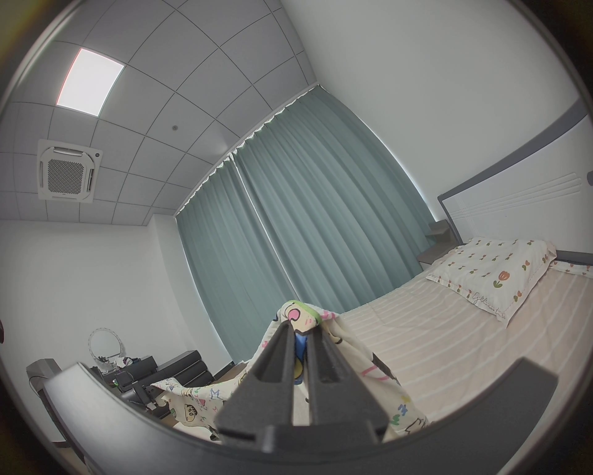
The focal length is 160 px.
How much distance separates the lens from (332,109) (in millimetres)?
1606

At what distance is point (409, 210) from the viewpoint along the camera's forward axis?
1359 millimetres

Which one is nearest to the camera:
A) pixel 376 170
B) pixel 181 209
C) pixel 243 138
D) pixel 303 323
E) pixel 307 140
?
pixel 303 323

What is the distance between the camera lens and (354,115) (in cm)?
151.8

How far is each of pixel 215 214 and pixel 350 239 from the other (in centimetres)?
191.6

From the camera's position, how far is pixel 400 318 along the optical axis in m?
0.73

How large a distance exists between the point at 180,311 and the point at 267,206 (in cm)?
203.4

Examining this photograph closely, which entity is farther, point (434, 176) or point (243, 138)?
point (243, 138)

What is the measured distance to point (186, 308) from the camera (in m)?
2.06

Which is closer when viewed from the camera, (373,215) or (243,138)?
(373,215)

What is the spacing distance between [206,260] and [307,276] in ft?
5.44

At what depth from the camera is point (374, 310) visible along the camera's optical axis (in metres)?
1.01

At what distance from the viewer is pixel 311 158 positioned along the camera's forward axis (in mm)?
1700

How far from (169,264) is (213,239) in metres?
0.92

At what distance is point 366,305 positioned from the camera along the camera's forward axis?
119.0cm

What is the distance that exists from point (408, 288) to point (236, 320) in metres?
2.19

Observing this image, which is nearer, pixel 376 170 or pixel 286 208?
pixel 376 170

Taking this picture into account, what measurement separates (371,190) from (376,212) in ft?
0.78

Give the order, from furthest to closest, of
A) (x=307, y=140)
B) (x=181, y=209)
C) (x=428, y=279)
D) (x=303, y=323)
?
(x=181, y=209), (x=307, y=140), (x=428, y=279), (x=303, y=323)

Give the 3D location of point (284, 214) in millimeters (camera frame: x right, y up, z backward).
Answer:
(-132, 270, -1810)

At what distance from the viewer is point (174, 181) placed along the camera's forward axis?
201.2cm

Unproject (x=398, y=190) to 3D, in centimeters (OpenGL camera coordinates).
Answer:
(102.5, 47.9, -139.0)

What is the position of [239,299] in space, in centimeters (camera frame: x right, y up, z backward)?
(-79.1, -85.3, -206.2)
